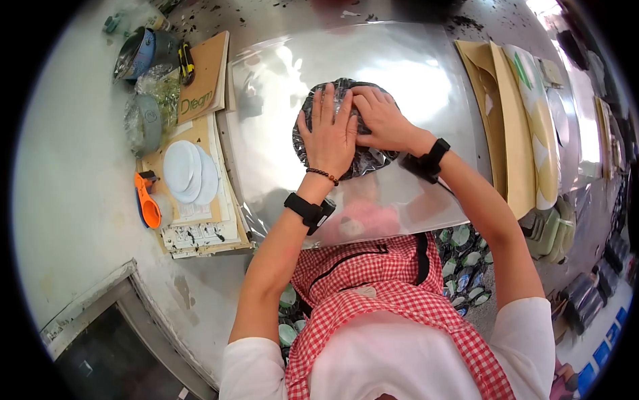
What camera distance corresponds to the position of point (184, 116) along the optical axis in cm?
37.8

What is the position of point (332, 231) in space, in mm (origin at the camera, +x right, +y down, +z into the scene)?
(38, 91, 601)

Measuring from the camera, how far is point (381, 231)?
0.471 meters

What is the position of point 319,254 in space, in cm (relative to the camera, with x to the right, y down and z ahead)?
(-0.1, 13.4, 49.6)

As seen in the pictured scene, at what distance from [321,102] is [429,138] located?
0.187 metres

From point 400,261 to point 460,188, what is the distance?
0.617ft

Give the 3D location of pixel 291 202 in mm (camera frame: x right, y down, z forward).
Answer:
(-43, 4, 321)

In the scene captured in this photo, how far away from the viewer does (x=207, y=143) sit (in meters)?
0.393

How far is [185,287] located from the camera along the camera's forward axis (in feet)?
1.718

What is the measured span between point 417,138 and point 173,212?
1.913 ft

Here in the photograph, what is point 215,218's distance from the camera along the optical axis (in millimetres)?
428

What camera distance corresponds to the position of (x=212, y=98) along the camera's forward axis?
1.133 feet

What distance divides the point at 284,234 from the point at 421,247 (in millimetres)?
292

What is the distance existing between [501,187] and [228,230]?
2.032ft

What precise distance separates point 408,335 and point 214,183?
43.8 cm

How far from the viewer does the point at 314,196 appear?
0.320m

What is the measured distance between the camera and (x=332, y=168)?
0.323 meters

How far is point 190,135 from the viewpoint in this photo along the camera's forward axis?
0.398m
